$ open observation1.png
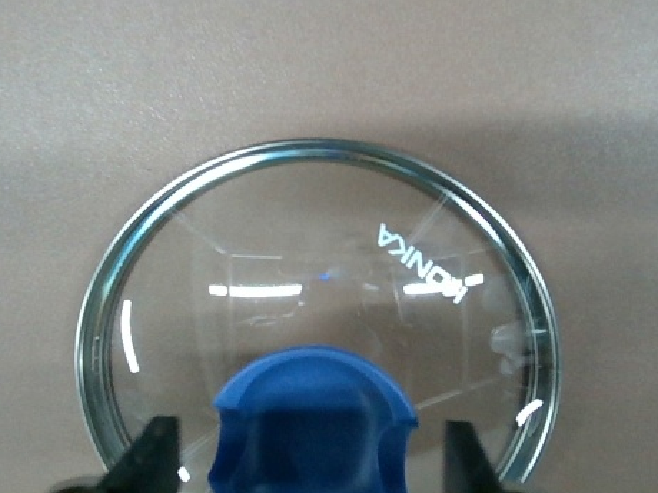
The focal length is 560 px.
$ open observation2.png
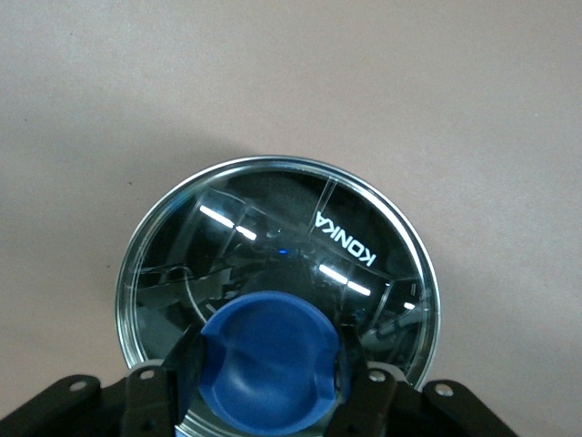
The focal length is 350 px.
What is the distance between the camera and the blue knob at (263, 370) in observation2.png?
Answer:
The z-distance from the camera to the blue knob at (263, 370) in observation2.png is 140 millimeters.
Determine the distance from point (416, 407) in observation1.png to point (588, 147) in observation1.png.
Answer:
Between point (416, 407) in observation1.png and point (588, 147) in observation1.png, the distance is 109 millimeters.
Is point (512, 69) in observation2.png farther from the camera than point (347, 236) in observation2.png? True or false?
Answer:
true
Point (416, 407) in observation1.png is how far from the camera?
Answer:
The distance from the camera to point (416, 407) in observation1.png is 201 millimeters.
